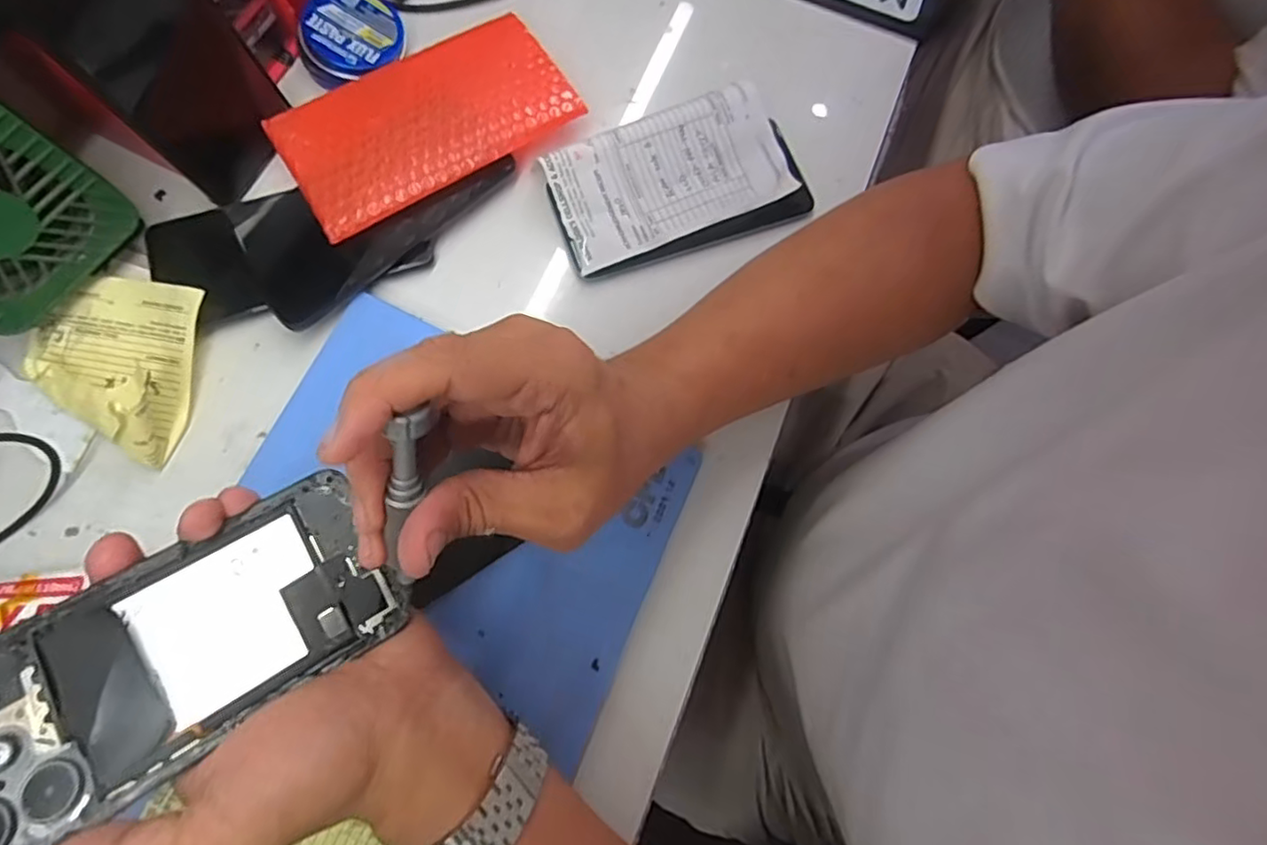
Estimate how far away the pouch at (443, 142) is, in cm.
38.9
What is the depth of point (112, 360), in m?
0.33
